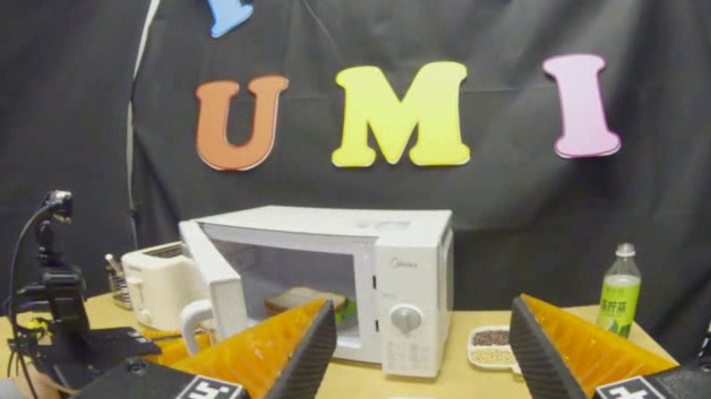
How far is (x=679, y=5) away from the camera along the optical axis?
552 millimetres

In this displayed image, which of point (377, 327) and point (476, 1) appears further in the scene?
point (476, 1)

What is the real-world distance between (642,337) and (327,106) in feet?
3.10

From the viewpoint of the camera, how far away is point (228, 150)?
1.00 meters

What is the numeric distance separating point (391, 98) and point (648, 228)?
0.77 metres

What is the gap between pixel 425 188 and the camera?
87.1 cm

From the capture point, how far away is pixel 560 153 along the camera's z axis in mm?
745

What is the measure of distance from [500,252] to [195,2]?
52.39 inches

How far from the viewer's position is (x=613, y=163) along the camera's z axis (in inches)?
27.45

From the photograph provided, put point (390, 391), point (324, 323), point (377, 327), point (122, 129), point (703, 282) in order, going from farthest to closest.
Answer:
point (122, 129) → point (703, 282) → point (377, 327) → point (390, 391) → point (324, 323)

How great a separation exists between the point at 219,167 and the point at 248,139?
133 millimetres

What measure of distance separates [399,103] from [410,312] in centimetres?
63.1

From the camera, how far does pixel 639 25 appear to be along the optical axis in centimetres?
61.5

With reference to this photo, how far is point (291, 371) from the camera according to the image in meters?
0.10

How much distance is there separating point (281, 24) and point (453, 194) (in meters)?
0.76

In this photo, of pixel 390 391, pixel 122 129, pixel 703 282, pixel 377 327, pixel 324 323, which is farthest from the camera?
pixel 122 129

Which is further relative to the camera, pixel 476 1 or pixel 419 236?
pixel 476 1

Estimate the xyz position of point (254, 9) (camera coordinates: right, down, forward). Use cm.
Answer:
(-35.7, -67.7, 99.1)

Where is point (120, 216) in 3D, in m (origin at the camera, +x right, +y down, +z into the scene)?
(-0.747, 0.083, 0.969)

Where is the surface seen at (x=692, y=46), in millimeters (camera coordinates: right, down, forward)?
(879, -440, 555)

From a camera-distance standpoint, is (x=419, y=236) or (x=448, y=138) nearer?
(x=419, y=236)

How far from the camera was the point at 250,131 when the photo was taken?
1.00 metres

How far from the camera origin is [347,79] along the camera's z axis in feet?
3.04
